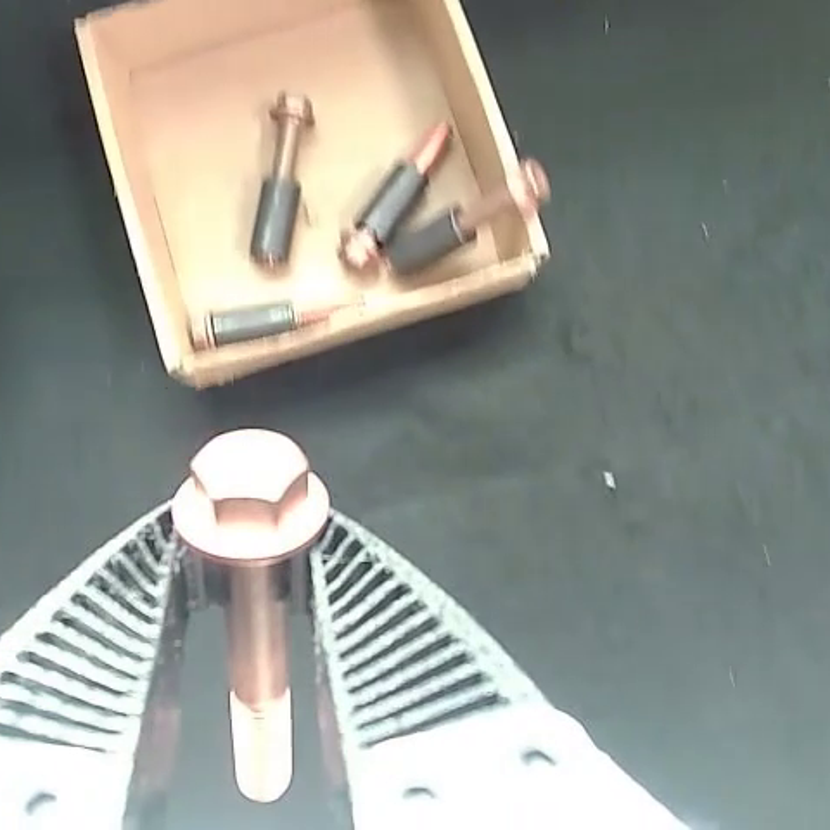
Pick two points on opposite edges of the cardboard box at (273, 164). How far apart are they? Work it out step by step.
True size ≈ 16.1 cm
Edge pixels: (120, 208), (496, 102)
Size in pixels = √((496 - 120)² + (208 - 102)²) = 391 px
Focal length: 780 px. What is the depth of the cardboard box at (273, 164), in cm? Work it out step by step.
Depth = focal length · true size / size in pixels = 780 · 16.1 / 391 = 32.1 cm
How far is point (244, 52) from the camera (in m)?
0.375
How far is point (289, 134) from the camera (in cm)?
36.0
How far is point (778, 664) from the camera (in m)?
0.309
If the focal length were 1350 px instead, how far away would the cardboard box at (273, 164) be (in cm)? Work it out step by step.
Depth = focal length · true size / size in pixels = 1350 · 16.1 / 391 = 55.6 cm
